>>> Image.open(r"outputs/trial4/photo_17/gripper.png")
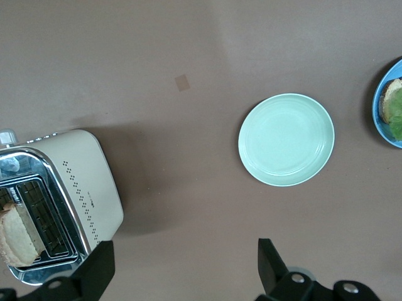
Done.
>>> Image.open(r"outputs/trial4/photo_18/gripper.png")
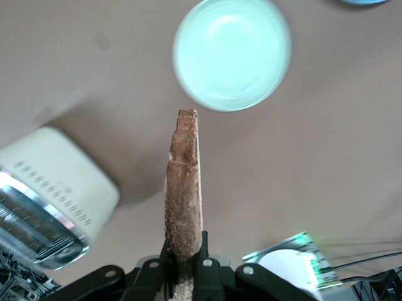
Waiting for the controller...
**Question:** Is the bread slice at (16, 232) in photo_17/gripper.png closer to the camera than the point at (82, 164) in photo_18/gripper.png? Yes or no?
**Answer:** Yes.

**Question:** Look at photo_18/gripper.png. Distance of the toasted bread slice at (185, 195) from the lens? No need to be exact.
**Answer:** 125 mm.

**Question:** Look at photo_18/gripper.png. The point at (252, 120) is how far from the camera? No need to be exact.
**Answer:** 511 mm.

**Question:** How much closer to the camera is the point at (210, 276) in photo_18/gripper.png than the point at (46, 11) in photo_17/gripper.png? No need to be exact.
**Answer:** 372 mm.

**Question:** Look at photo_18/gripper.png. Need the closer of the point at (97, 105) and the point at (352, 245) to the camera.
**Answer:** The point at (97, 105).

